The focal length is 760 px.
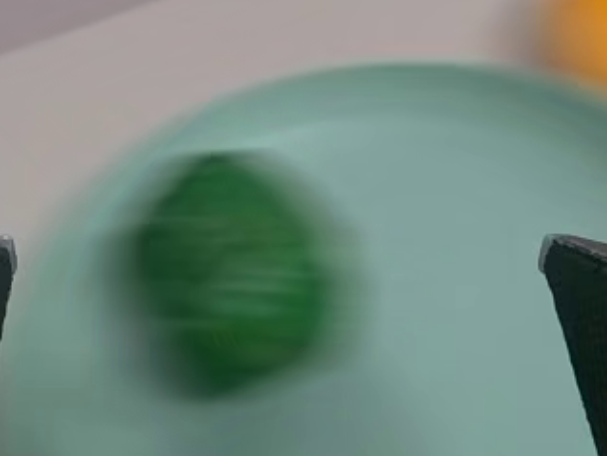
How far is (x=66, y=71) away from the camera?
1.073 feet

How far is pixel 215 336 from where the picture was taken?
0.183m

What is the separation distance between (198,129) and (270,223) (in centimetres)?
8.1

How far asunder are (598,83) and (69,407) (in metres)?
0.194

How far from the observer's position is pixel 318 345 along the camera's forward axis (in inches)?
7.70

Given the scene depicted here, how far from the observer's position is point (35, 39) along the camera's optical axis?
0.356 metres

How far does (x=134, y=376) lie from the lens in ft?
0.635

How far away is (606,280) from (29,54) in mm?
313

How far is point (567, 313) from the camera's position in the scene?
0.102 meters

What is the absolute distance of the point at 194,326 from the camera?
18.5 centimetres

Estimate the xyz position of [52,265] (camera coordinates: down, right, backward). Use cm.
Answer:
(1.1, -7.5, -21.9)

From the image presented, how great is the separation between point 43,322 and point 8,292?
0.367 feet

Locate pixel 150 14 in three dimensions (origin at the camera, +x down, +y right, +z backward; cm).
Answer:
(-10.3, -7.3, -35.3)

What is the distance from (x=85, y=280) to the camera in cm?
21.3

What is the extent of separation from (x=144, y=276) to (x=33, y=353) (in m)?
0.036

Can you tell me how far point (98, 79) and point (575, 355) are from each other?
0.262 m

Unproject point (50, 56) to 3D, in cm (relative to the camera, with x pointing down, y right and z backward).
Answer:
(-8.0, -11.8, -33.9)

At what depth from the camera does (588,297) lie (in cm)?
9.7
